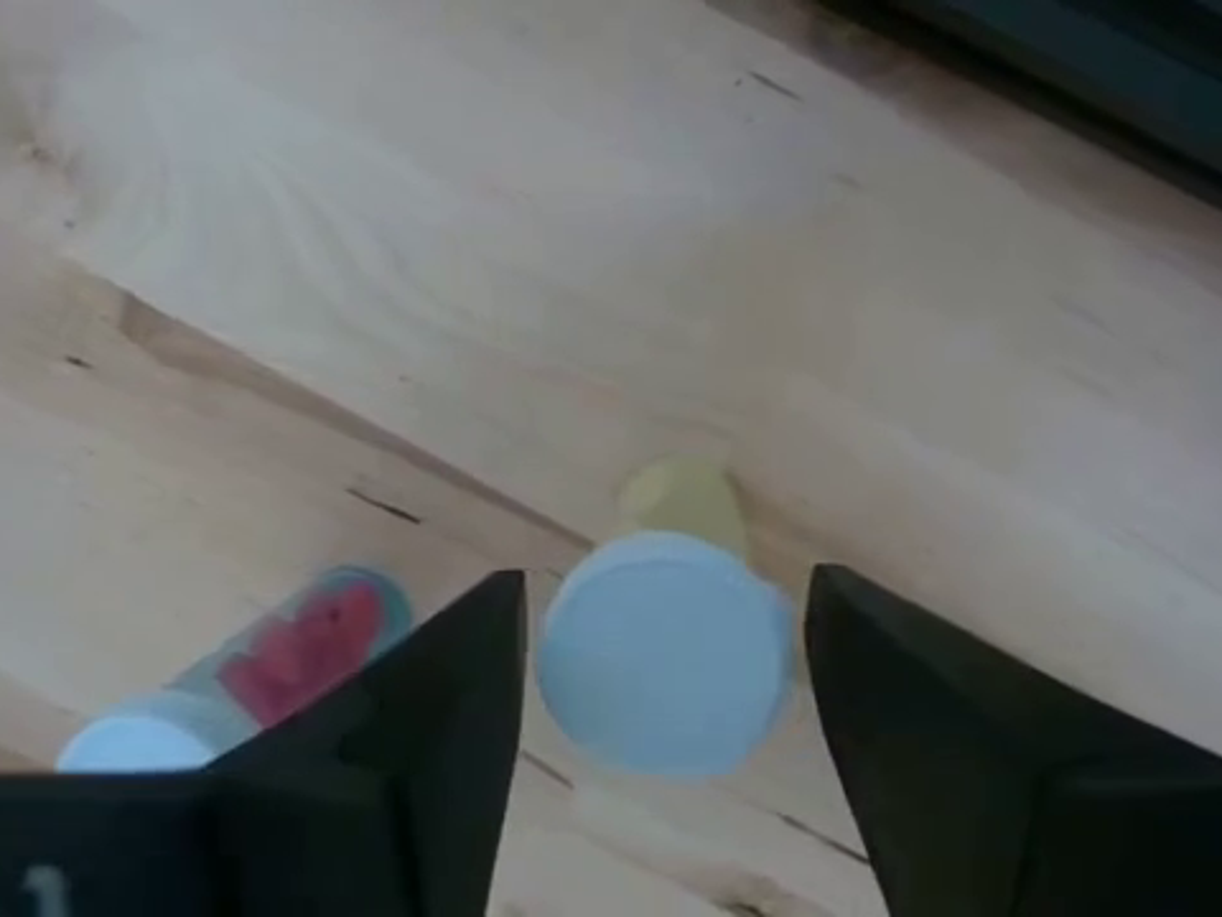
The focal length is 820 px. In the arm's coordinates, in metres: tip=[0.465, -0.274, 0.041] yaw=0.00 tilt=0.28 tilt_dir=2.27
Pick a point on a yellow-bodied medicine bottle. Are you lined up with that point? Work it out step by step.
Yellow-bodied medicine bottle: pixel (665, 648)
Going straight down, the gripper lands at: (666, 602)
Gap right in the picture ≈ 0.002 m
Gap up in the picture ≈ 0.004 m
Picture right, in the arm's axes = (cos(yaw), sin(yaw)) = (cos(0.00), sin(0.00)) = (1.000, 0.000)
Picture up, in the arm's axes = (-sin(yaw), cos(yaw)) = (0.000, 1.000)
Move = gap right · picture right + gap up · picture up = 0.002 · (1.000, 0.000) + 0.004 · (0.000, 1.000) = (0.002, 0.004) m
Target = tip + move = (0.465, -0.274) + (0.002, 0.004) = (0.467, -0.270) m
Length of the move = √(0.002² + 0.004²) = 0.004 m
Lined up (within 0.02 m)? 0.004 < 0.02, so yes
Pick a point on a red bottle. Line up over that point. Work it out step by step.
Red bottle: pixel (266, 668)
Going straight down, the gripper lands at: (666, 602)
Gap right in the picture ≈ -0.054 m
Gap up in the picture ≈ -0.010 m
Picture right, in the arm's axes = (cos(yaw), sin(yaw)) = (cos(0.00), sin(0.00)) = (1.000, 0.000)
Picture up, in the arm's axes = (-sin(yaw), cos(yaw)) = (0.000, 1.000)
Move = gap right · picture right + gap up · picture up = -0.054 · (1.000, 0.000) + (-0.010) · (0.000, 1.000) = (-0.054, -0.010) m
Target = tip + move = (0.465, -0.274) + (-0.054, -0.010) = (0.411, -0.284) m
Length of the move = √((-0.054)² + (-0.010)²) = 0.055 m
Lined up already (within 0.02 m)? 0.055 ≥ 0.02, so no
